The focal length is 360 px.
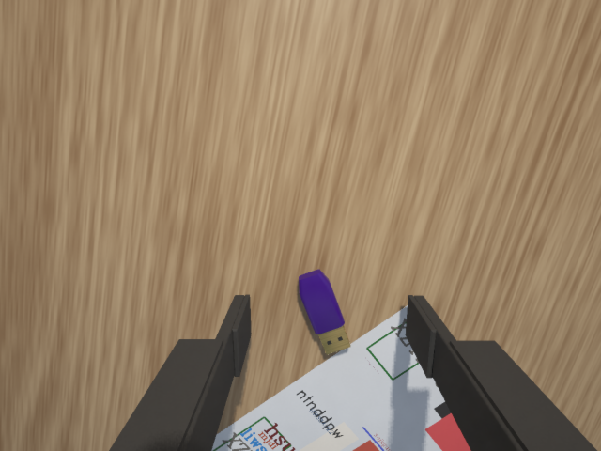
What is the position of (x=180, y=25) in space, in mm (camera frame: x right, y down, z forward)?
(-46, -77, 138)

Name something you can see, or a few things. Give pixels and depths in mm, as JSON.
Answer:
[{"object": "plug", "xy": [323, 311], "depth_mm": 158}]

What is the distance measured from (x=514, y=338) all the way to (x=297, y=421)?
4.43 inches

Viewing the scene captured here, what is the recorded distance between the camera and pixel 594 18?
14.0cm

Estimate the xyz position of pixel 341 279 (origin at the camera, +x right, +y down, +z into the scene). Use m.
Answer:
(0.019, 0.024, 0.163)

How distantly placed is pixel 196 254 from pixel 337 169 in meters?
0.072

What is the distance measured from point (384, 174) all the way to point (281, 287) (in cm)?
6.7

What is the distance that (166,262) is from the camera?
0.527ft

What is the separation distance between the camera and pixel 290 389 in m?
0.176

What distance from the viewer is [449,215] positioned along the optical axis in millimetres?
157

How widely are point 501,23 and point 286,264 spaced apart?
0.423 feet

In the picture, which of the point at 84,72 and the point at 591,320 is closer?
the point at 84,72

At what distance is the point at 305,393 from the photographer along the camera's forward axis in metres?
0.177

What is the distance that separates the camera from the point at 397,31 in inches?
5.50

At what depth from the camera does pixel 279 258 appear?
16.1 cm

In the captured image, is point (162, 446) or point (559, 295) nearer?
point (162, 446)

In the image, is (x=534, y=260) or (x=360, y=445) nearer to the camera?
(x=534, y=260)

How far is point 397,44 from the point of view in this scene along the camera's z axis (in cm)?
14.1
